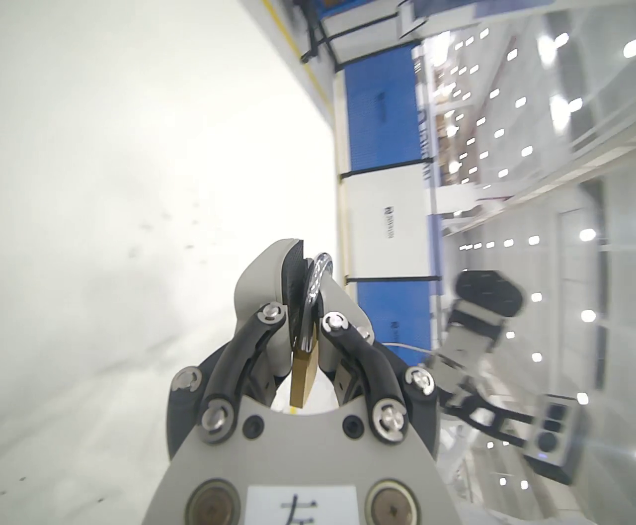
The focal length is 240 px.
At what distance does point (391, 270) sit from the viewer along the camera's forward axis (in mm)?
3047

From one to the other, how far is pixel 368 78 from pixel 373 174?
4.103 ft

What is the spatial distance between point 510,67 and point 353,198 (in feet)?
16.663

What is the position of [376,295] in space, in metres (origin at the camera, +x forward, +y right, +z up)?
(3.184, 0.908, -0.431)

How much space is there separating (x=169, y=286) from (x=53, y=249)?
8.5cm

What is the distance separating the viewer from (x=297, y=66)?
2076 millimetres

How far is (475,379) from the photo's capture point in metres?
0.227

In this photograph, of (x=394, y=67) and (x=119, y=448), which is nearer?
(x=119, y=448)

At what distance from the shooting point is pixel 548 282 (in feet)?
15.556

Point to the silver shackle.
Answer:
(319,266)

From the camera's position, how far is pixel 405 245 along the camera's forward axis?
2.930 m

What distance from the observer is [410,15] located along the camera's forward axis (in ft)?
6.635

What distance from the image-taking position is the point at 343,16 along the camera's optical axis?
7.819 feet

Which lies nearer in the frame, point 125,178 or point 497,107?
point 125,178

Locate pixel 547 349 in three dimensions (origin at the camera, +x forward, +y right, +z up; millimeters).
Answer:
(4758, 5149, -1876)

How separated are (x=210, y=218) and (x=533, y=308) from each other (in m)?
7.102

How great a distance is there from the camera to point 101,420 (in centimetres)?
15.6

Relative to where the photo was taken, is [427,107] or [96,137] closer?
[96,137]
